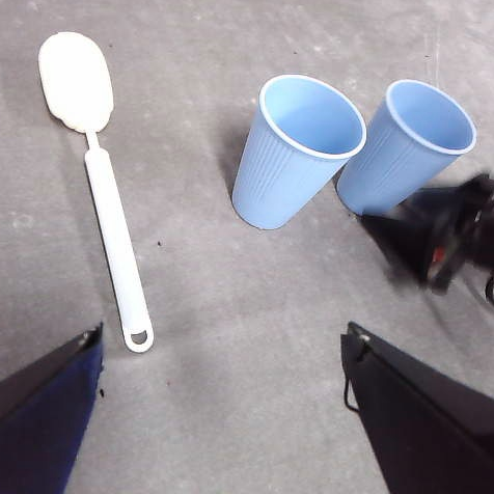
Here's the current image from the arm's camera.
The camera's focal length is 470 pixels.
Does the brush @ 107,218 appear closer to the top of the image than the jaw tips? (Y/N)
Y.
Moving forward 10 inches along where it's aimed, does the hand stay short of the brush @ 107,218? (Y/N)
N
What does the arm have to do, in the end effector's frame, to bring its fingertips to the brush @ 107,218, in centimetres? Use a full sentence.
In the end effector's own frame, reaching the brush @ 107,218 takes a move of 8.6 centimetres left, 3.1 centimetres down and 21.6 centimetres forward.
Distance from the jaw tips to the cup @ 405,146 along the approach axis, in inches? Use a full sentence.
Looking down the gripper's axis, the fingertips are behind the cup @ 405,146 by 10.2 inches.
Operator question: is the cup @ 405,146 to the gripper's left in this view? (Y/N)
N
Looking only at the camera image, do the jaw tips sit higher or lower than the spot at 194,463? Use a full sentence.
The jaw tips are higher in the camera image.
